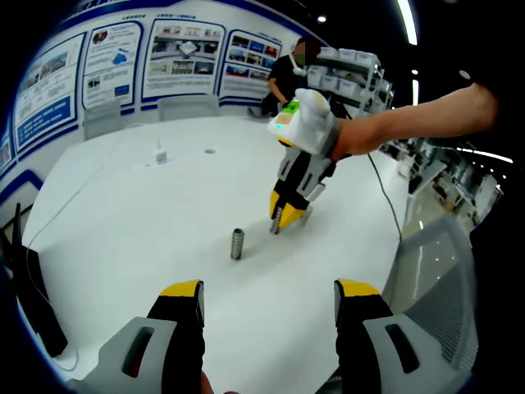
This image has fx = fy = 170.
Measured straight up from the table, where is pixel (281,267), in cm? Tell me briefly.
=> Relative to the table, the height of pixel (281,267) is 0.0cm.
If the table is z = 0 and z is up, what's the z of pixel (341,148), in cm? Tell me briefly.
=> Measured up from the table, pixel (341,148) is at 17.3cm.
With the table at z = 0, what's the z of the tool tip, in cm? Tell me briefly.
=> The tool tip's height over the table is 10.9cm.
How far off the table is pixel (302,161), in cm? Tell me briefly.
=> Measured up from the table, pixel (302,161) is at 13.1cm.
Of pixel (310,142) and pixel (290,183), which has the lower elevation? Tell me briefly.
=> Of pixel (310,142) and pixel (290,183), pixel (290,183) is lower.
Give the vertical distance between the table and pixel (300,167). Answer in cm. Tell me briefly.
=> Measured up from the table, pixel (300,167) is at 12.1cm.
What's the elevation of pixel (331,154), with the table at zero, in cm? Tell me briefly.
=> Relative to the table, the height of pixel (331,154) is 16.1cm.
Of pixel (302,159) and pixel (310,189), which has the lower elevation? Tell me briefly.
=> The one that's lower is pixel (310,189).
